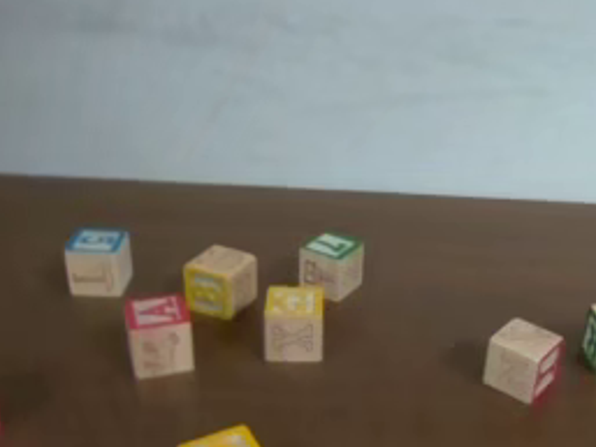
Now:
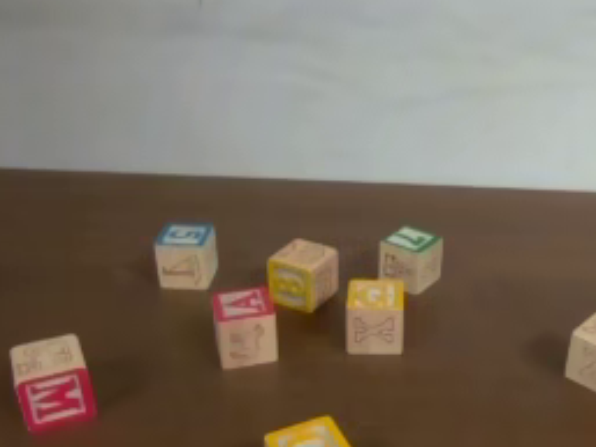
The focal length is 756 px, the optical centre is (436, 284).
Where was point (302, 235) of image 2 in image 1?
[220, 241]
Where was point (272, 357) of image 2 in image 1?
[188, 366]
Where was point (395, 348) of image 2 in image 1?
[314, 355]
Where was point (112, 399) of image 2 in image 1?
[16, 412]
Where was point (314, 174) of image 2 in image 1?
[233, 179]
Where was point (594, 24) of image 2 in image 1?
[514, 35]
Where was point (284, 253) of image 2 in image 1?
[201, 260]
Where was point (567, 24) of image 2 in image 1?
[487, 34]
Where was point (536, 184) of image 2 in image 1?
[458, 191]
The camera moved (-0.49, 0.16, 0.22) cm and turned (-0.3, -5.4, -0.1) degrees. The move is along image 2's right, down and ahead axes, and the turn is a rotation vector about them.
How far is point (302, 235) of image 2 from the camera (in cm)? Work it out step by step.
Same point in image 1: (220, 241)
Lens distortion: small
Without the rotation = (220, 241) rotated by (0.3, 5.4, 0.1) degrees = (295, 238)
Disparity in x = 295 - 302 = -7 px, too small to triangulate
Depth ≈ 54.6 cm
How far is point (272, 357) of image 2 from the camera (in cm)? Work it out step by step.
Same point in image 1: (188, 366)
Lens distortion: small
Without the rotation = (188, 366) rotated by (0.3, 5.4, 0.1) degrees = (265, 360)
Disparity in x = 265 - 272 = -7 px, too small to triangulate
Depth ≈ 41.4 cm
